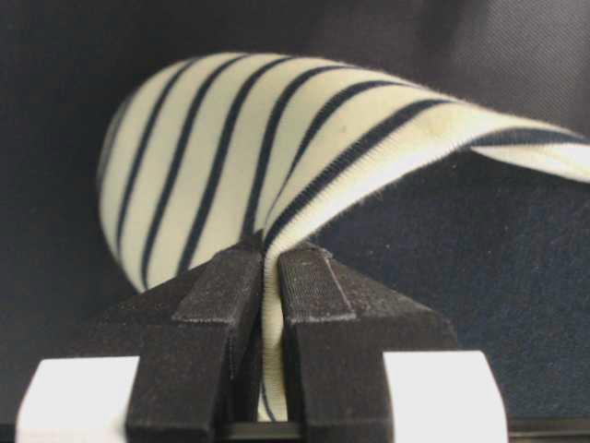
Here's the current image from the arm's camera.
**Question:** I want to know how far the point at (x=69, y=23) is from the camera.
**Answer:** Approx. 0.233 m.

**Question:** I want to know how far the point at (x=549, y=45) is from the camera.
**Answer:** Approx. 0.222 m.

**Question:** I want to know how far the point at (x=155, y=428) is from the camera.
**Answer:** Approx. 0.068 m.

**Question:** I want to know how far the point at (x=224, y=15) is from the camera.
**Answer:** Approx. 0.227 m.

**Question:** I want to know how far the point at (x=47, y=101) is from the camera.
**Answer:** Approx. 0.238 m.

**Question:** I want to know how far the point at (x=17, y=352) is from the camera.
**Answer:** Approx. 0.257 m.

